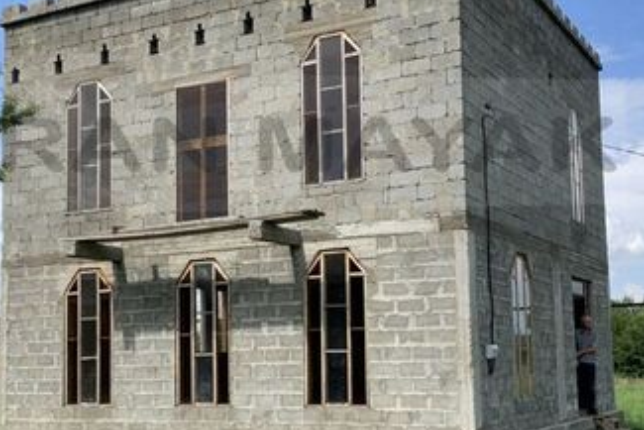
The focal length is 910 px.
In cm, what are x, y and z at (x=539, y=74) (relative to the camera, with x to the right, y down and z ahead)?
(328, -211, 1391)

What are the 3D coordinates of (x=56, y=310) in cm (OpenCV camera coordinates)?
(-391, 140, 1336)

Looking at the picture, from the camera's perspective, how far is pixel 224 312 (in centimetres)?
1205

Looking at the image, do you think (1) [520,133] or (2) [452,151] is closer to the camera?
(2) [452,151]

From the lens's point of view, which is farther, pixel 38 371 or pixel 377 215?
pixel 38 371

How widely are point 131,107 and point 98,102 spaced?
0.70 m

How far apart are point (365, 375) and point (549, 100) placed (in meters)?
5.78

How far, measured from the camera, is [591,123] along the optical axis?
53.7 ft

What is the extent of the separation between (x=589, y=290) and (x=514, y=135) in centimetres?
408

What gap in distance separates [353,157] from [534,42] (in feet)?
12.9

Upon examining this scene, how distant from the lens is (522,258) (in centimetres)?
1249

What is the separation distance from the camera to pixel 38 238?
44.9 feet

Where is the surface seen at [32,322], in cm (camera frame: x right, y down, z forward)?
(-433, 160, 1355)

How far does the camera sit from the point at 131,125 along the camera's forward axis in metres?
13.2

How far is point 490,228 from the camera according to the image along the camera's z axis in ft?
37.2

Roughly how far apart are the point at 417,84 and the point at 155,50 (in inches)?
164

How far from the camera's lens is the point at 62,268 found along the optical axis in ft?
43.9

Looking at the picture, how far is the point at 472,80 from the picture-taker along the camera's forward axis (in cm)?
1134

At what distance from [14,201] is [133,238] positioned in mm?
2903

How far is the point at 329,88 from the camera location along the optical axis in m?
11.9
